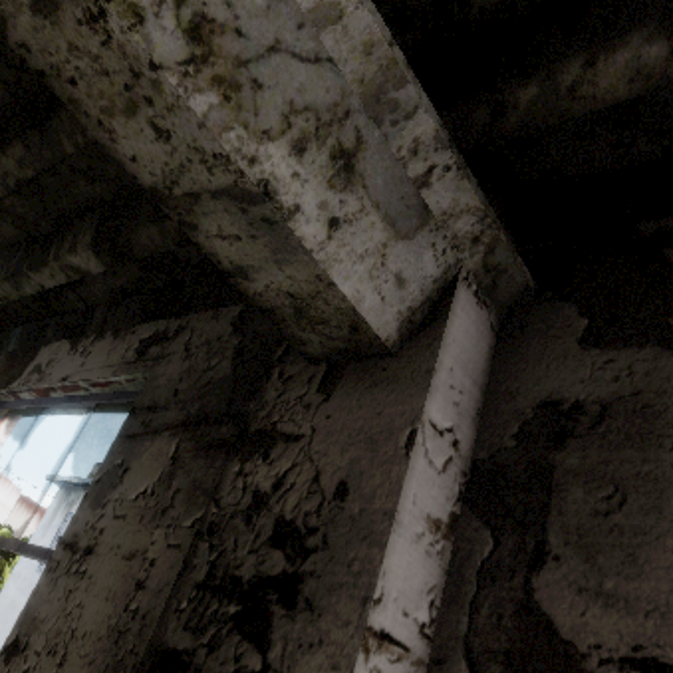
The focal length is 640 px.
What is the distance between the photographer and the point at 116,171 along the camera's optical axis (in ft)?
8.02

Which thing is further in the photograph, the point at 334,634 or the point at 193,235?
the point at 193,235

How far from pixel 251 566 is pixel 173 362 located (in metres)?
1.40

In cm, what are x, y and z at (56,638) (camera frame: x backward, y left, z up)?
(-195, 91, -98)

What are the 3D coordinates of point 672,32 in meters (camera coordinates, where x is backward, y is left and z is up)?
(-1.40, -0.66, 0.61)

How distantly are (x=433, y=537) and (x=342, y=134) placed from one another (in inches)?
34.8

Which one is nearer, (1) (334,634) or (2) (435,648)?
(1) (334,634)

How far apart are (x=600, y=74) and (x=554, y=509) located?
0.95 metres

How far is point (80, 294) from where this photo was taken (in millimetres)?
3356

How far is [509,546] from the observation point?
55.9 inches

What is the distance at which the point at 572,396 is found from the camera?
1.58 metres

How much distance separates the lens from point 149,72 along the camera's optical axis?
1.09 m

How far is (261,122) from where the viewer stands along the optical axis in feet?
4.04

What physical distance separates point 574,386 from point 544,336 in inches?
7.1

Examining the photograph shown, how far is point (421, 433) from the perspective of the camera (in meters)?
1.43

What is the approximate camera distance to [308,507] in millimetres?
1442

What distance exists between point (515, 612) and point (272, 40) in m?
1.21

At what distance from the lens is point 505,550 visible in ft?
4.66

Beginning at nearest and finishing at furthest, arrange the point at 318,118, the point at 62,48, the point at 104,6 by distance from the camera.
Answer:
1. the point at 104,6
2. the point at 62,48
3. the point at 318,118

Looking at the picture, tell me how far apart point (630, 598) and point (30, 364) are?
10.8 feet

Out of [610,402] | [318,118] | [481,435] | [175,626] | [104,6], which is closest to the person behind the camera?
[104,6]

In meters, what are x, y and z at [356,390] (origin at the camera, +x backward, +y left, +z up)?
(-1.60, -0.04, -0.13)

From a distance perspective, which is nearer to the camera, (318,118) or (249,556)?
(318,118)
